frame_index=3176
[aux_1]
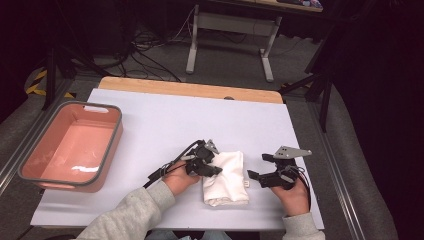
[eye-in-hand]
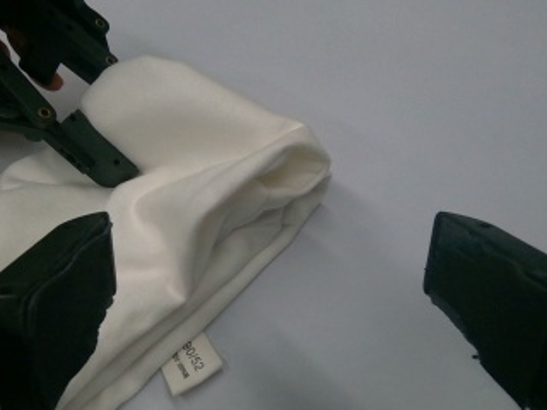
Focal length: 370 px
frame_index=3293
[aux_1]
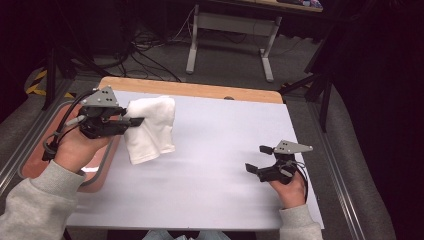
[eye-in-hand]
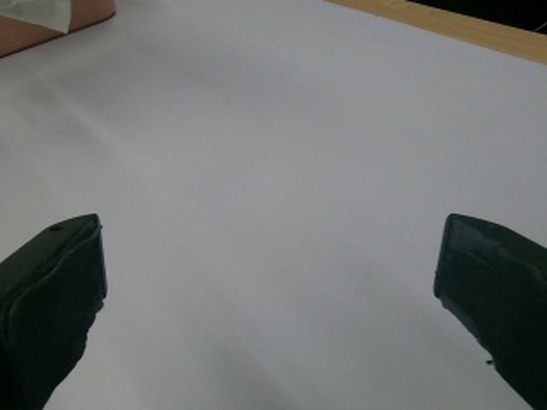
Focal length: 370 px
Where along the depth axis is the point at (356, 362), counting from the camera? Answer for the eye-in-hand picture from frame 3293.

157 millimetres

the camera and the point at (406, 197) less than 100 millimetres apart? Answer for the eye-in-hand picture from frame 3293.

no

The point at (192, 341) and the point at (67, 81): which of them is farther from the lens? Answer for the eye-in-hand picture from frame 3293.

the point at (67, 81)

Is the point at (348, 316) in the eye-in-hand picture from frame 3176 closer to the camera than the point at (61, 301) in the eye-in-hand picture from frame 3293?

no

